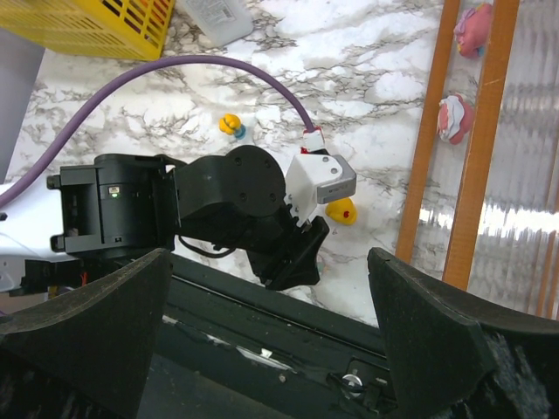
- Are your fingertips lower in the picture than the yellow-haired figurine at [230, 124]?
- Yes.
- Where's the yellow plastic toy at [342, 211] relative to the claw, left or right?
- The yellow plastic toy at [342, 211]? right.
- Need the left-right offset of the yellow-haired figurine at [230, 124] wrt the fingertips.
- 6.8 centimetres left, more or less.
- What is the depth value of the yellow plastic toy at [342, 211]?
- About 43.9 centimetres.
